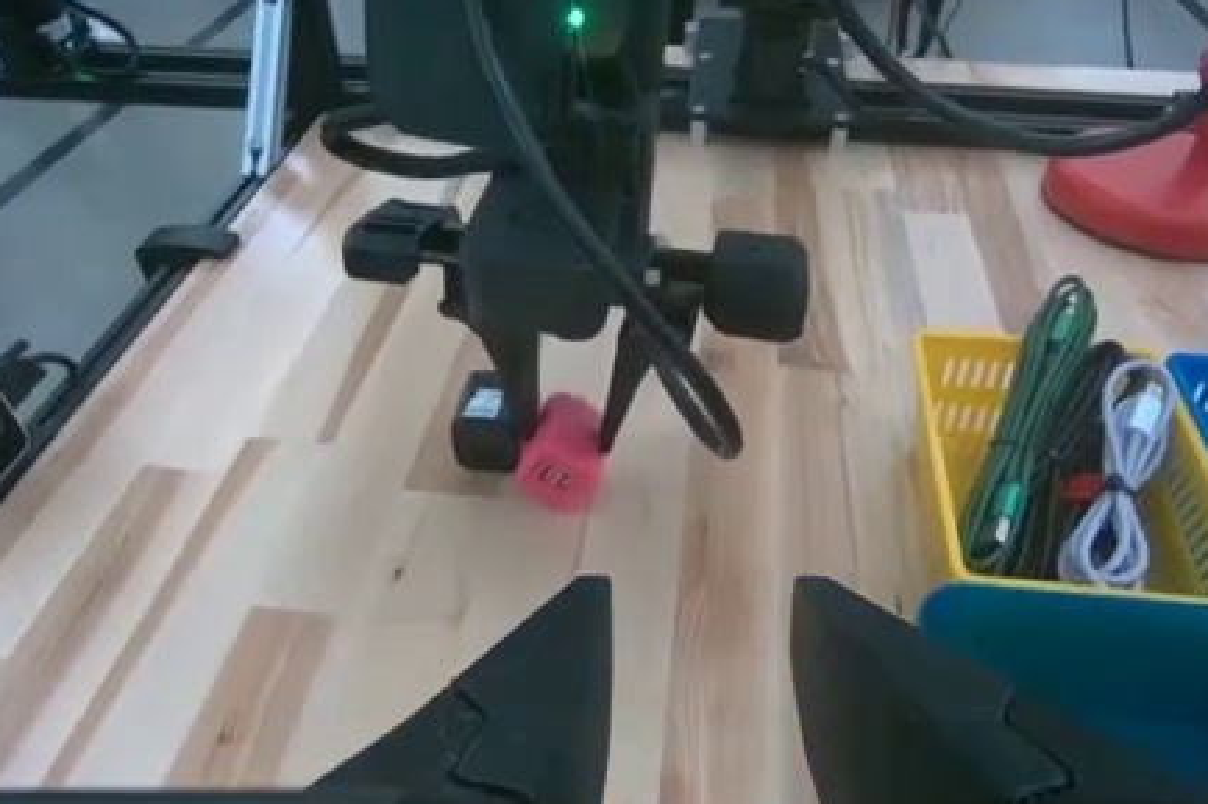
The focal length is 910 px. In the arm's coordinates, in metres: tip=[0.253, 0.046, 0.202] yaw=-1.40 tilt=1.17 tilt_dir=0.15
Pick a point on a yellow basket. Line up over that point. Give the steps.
Yellow basket: at (1206, 571)
Where the gripper would land: below the image
Gap right in the image ≈ 0.222 m
Gap up in the image ≈ 0.155 m
Image right, in the arm's axes = (cos(yaw), sin(yaw)) = (cos(-1.40), sin(-1.40)) = (0.170, -0.985)
Image up, in the arm's axes = (-sin(yaw), cos(yaw)) = (0.985, 0.170)
Move = gap right × image right + gap up × image up = 0.222 × (0.170, -0.985) + 0.155 × (0.985, 0.170) = (0.190, -0.192) m
Goal = tip + move = (0.253, 0.046) + (0.190, -0.192) = (0.443, -0.146) m
Distance to move = √(0.190² + (-0.192)²) = 0.270 m
Lined up before the move (within 0.02 m)? 0.270 ≥ 0.02, so no
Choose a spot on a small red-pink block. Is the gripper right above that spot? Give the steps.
Small red-pink block: at (563, 457)
Where the gripper would land: below the image
Gap right in the image ≈ -0.029 m
Gap up in the image ≈ 0.227 m
Image right, in the arm's axes = (cos(yaw), sin(yaw)) = (cos(-1.40), sin(-1.40)) = (0.170, -0.985)
Image up, in the arm's axes = (-sin(yaw), cos(yaw)) = (0.985, 0.170)
Move = gap right × image right + gap up × image up = -0.029 × (0.170, -0.985) + 0.227 × (0.985, 0.170) = (0.219, 0.067) m
Goal = tip + move = (0.253, 0.046) + (0.219, 0.067) = (0.472, 0.113) m
Distance to move = √(0.219² + 0.067²) = 0.229 m
Lined up (within 0.02 m)? 0.229 ≥ 0.02, so no
